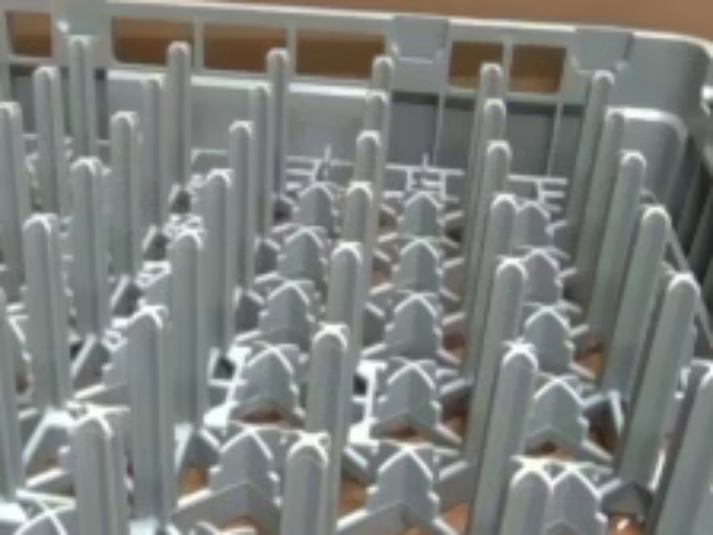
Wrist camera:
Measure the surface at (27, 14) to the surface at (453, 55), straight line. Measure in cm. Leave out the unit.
24.3
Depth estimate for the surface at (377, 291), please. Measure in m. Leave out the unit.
0.471
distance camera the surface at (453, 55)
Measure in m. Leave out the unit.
0.574
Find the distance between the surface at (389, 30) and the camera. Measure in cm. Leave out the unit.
56.7
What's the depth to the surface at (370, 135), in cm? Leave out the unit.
55.7
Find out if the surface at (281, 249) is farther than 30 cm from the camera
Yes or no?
yes
